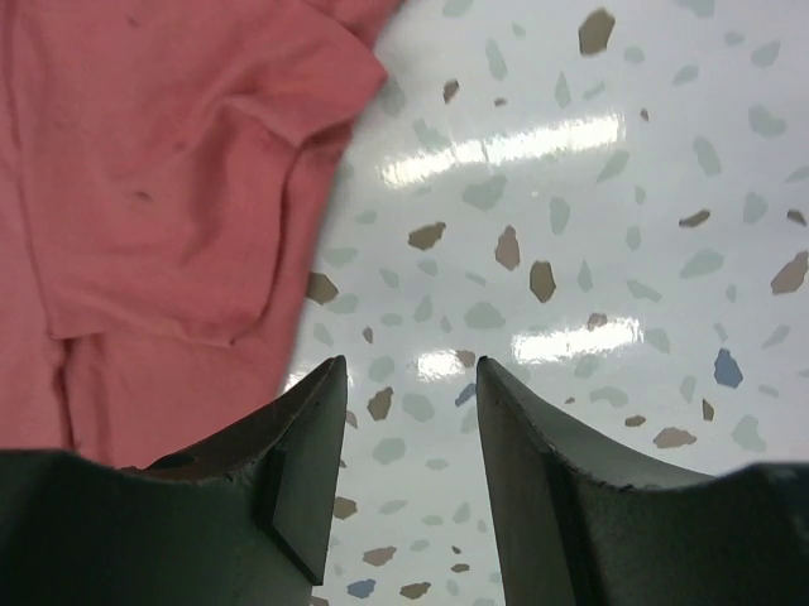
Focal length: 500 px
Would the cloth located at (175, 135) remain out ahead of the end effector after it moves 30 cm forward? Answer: no
